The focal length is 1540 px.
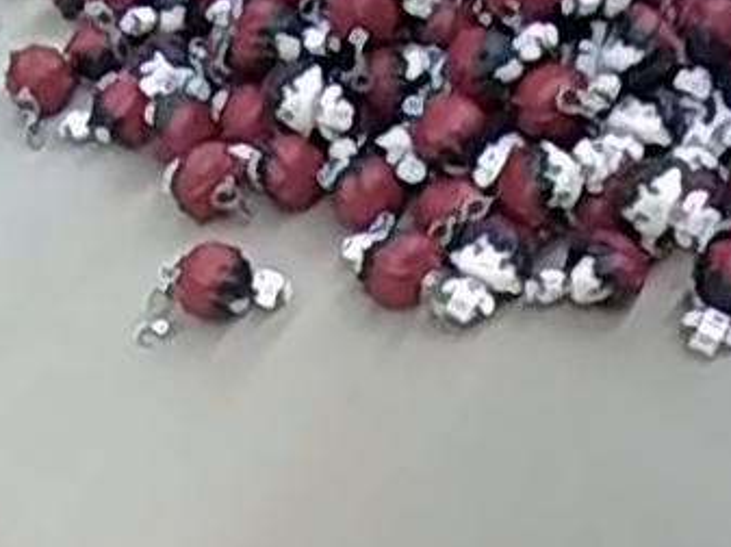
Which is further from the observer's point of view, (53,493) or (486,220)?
(486,220)

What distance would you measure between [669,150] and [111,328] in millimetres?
151

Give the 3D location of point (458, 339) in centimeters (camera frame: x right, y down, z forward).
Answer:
(2.3, 1.7, 39.3)

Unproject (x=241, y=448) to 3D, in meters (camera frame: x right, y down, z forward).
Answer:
(-0.030, 0.042, 0.374)

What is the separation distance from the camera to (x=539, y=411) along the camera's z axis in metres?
0.379

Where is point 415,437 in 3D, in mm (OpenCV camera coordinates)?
(12, 39, 372)

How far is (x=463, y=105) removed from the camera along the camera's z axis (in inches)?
16.01

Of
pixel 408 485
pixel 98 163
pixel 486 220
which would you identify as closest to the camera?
pixel 408 485

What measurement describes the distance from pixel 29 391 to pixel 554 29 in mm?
163

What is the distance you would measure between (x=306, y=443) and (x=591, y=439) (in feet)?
0.222

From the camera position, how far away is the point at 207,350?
1.291 ft

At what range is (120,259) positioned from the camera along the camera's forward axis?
41.8cm

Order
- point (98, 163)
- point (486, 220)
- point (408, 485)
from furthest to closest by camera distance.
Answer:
point (98, 163)
point (486, 220)
point (408, 485)

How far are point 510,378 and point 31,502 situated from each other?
4.77 inches

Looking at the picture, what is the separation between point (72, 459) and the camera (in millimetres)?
370

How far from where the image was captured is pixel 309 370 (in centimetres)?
38.7

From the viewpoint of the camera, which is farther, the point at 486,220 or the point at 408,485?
the point at 486,220

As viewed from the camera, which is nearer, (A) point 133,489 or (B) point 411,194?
(A) point 133,489

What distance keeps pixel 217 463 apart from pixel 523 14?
0.468 ft

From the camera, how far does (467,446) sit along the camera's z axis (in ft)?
1.216

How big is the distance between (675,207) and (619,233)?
0.015 m

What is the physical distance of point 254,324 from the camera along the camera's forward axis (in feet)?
1.301

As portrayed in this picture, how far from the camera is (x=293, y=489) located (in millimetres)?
364
